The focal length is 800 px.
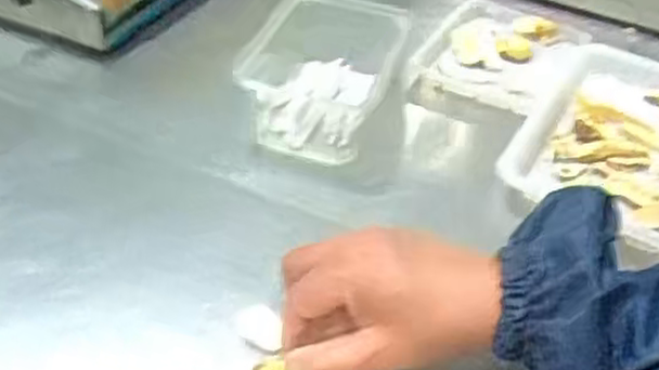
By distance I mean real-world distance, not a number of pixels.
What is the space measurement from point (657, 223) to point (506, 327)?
25.3cm

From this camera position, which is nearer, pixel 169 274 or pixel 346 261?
pixel 346 261

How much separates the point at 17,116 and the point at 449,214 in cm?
35.0

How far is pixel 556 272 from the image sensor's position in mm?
397

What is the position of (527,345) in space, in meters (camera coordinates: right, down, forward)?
(0.098, 0.080, 0.393)

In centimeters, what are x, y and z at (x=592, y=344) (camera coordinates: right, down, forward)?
(12.8, 7.8, 38.5)

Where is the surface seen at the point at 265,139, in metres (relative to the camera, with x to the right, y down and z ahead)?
(-0.051, -0.037, 0.636)

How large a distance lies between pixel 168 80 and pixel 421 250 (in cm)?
34.6

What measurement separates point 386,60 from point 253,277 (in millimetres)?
283

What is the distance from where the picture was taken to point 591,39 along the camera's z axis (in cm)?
79.9

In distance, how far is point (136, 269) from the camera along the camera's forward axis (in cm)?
52.6

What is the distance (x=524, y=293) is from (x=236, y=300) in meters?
0.202

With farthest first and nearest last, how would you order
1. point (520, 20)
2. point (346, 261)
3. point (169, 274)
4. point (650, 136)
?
point (520, 20) > point (650, 136) > point (169, 274) > point (346, 261)

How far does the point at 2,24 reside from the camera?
2.421ft

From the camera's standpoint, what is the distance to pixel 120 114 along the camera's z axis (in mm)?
649

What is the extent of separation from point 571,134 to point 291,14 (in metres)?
0.264

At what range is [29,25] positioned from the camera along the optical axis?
2.351ft

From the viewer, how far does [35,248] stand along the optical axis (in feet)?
1.740

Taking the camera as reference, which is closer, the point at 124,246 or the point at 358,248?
the point at 358,248

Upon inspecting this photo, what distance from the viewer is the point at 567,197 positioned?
1.447 feet

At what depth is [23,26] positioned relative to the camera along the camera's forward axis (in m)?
0.723

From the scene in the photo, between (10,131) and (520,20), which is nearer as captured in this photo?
(10,131)

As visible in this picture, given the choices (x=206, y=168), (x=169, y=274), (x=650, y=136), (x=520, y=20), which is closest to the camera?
(x=169, y=274)
